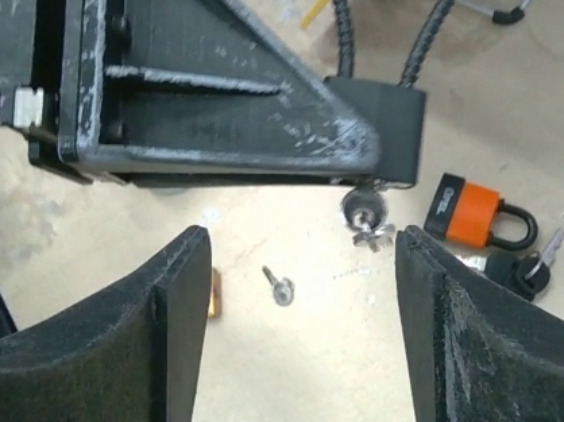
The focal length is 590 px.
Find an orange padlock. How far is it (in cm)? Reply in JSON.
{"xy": [467, 206], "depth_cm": 39.9}
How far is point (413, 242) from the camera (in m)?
0.130
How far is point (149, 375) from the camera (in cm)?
9.0
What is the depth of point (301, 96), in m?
0.169
